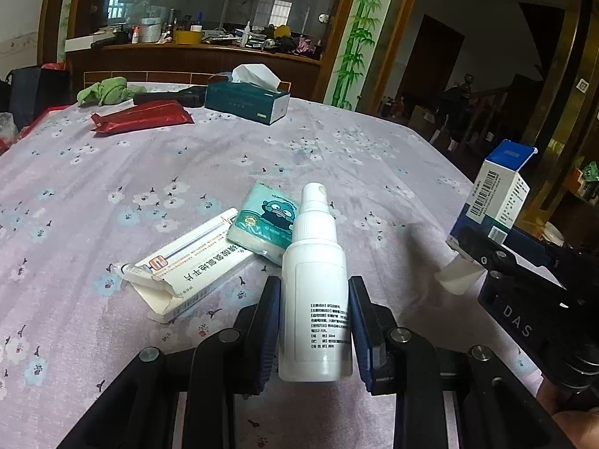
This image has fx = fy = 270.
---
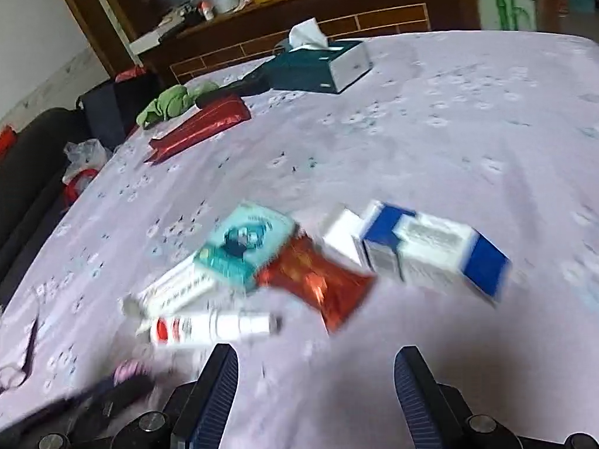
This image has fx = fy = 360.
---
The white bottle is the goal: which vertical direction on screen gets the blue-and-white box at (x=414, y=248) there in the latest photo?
down

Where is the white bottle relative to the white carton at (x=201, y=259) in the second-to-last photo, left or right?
right

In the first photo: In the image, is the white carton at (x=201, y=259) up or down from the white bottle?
up

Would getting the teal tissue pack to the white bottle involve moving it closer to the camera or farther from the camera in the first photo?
closer

